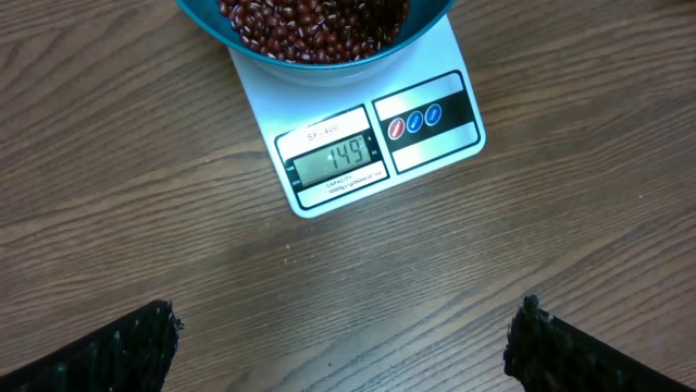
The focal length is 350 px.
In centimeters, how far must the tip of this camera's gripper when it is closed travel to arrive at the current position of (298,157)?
16.8

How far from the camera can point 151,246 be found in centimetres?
26.2

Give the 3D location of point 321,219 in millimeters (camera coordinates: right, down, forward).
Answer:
(-21, 17, 269)

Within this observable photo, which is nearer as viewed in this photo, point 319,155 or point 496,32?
point 319,155

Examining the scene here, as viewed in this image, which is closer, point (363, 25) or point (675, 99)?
point (363, 25)

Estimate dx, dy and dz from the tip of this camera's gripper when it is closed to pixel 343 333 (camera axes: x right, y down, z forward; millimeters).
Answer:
(-4, 71, 177)

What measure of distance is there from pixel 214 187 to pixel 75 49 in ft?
0.466

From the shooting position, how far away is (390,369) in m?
0.275

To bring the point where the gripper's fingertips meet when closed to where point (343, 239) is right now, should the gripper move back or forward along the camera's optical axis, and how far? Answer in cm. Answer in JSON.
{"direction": "forward", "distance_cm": 17.5}

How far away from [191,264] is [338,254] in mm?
110

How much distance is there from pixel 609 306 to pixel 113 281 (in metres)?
0.390

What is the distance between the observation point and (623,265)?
28.6cm

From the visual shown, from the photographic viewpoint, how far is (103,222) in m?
0.259

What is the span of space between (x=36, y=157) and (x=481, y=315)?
0.356 metres

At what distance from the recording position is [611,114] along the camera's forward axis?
0.282 metres

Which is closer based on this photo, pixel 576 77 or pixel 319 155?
pixel 319 155

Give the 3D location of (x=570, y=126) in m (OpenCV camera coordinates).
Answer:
(0.177, -0.056, 0.280)

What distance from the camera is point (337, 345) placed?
27.2 centimetres

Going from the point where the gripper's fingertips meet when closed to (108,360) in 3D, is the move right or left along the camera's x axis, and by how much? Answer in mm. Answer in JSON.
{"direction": "left", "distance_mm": 47}

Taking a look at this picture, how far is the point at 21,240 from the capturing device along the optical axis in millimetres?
255

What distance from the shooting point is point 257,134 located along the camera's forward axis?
0.869 ft

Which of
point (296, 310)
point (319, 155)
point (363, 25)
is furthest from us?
point (296, 310)

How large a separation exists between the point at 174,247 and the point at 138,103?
10.9 cm

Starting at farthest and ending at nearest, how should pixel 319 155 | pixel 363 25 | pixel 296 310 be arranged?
pixel 296 310
pixel 319 155
pixel 363 25

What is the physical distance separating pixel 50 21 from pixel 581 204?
426 millimetres

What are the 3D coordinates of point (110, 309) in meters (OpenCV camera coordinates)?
(-0.178, 0.084, 0.261)

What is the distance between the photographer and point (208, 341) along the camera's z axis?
0.872ft
